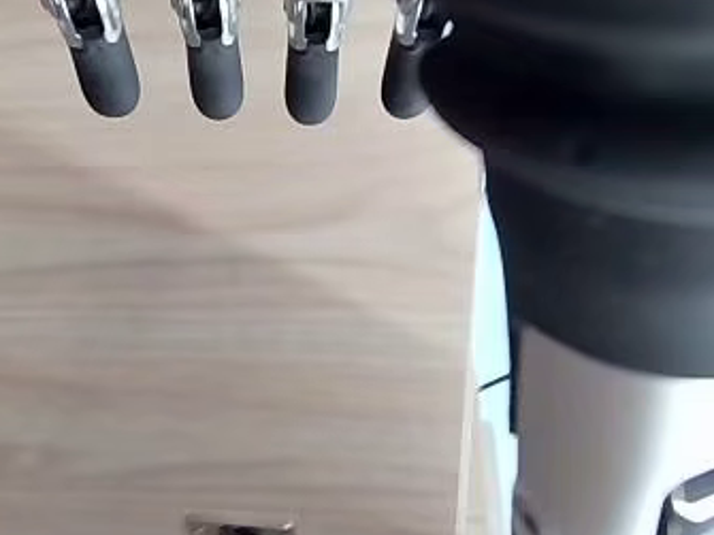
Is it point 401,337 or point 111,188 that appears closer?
point 111,188

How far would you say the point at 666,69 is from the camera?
0.037m

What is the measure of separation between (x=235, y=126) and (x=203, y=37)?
79 millimetres

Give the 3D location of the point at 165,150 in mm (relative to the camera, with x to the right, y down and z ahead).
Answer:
(-68, -42, 222)

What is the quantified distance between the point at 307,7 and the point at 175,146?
0.104 metres

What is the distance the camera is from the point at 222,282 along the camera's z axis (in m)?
0.257

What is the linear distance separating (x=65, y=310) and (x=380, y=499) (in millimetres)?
180

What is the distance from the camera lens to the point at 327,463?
0.322 m

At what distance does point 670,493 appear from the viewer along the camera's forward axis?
0.058m

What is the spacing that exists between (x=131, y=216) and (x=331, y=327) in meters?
0.092

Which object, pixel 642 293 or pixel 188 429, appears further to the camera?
pixel 188 429

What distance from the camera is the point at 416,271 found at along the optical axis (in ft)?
0.812

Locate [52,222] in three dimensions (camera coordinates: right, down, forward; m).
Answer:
(-0.120, -0.018, 0.244)

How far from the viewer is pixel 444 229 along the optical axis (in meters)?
0.235

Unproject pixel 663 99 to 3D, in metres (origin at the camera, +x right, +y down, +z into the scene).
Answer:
(0.017, -0.010, 0.038)

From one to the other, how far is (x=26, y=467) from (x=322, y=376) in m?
0.187

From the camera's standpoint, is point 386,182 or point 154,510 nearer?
point 386,182

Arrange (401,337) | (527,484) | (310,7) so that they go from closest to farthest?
(527,484) → (310,7) → (401,337)

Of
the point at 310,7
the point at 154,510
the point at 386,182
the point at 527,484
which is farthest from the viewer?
the point at 154,510

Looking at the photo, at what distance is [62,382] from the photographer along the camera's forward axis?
0.990 ft

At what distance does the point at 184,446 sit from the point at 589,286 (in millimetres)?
308

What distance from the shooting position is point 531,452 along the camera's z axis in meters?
0.064

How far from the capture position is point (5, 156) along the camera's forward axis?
0.227 metres
